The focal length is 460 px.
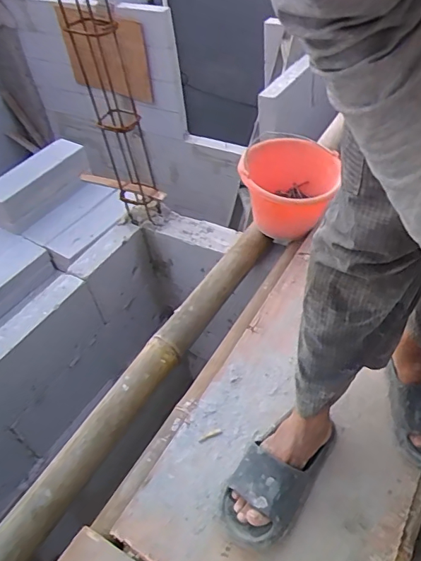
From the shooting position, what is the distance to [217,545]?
694 millimetres

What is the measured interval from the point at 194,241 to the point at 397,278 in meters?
0.814

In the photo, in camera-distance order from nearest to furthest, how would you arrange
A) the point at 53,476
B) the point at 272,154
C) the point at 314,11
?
the point at 314,11
the point at 53,476
the point at 272,154

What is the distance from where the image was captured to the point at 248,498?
67.7cm

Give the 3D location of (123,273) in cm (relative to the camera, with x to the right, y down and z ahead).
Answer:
(-26.0, -2.2, 138.9)

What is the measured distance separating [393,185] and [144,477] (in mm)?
646

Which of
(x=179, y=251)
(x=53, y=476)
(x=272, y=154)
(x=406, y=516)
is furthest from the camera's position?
(x=179, y=251)

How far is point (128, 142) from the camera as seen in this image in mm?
1170

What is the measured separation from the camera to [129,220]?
137.2cm

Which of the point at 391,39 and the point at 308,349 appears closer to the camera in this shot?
the point at 391,39

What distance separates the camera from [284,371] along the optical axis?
88.0cm

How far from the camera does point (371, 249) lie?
0.467 meters

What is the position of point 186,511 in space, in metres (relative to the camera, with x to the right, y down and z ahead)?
(-0.037, 0.364, 0.732)

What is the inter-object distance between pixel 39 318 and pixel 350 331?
2.763 feet

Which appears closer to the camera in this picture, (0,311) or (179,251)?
(179,251)

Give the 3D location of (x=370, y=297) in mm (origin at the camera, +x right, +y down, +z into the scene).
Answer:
(186, 20, 536)

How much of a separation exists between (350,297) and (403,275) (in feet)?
0.219

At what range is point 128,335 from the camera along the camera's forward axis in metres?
1.522

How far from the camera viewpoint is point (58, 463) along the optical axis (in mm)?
801

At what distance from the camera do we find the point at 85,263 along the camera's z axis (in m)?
1.283

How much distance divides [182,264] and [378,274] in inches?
39.53

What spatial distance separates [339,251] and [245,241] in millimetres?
641

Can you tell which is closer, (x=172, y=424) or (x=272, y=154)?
(x=172, y=424)
